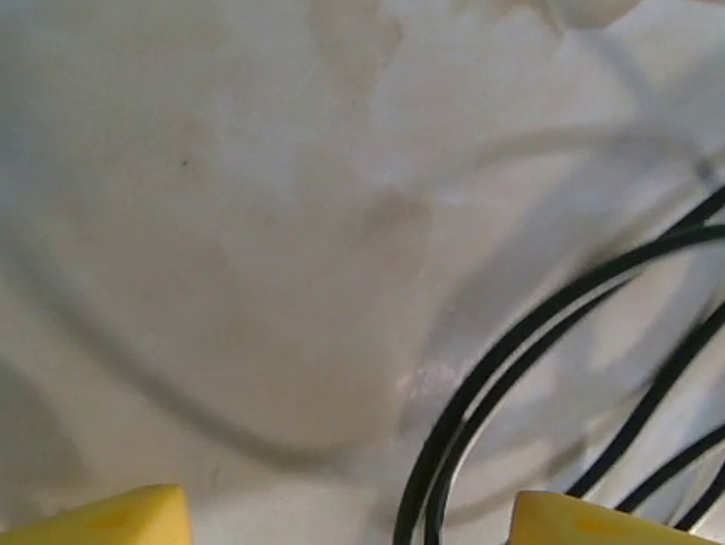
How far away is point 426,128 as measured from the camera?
9.9 cm

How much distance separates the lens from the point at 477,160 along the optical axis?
103 mm

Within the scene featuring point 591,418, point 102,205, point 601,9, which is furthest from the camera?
point 591,418

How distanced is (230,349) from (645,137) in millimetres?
77

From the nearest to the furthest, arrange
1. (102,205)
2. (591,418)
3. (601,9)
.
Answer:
1. (102,205)
2. (601,9)
3. (591,418)

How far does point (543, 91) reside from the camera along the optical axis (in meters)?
0.10

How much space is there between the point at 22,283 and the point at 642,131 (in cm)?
9.8

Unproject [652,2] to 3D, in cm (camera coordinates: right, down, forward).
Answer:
(4.6, -4.3, 10.8)

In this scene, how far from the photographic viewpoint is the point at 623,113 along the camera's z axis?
0.11 m

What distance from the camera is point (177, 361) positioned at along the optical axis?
0.09 m

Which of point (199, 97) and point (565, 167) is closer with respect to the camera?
point (199, 97)

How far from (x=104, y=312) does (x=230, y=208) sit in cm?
2.2

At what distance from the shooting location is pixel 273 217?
0.09 metres

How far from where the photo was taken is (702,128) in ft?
0.39

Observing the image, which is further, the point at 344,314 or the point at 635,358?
the point at 635,358

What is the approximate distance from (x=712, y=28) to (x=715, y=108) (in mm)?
13

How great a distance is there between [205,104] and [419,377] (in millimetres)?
54

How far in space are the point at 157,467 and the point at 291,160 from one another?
48mm

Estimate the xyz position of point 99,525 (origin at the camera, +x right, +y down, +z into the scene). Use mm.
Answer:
(-31, 30, 77)

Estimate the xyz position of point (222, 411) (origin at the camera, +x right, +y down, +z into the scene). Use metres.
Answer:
(-0.021, 0.020, 0.098)

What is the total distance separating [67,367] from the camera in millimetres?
88

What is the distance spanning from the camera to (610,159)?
11.2 cm
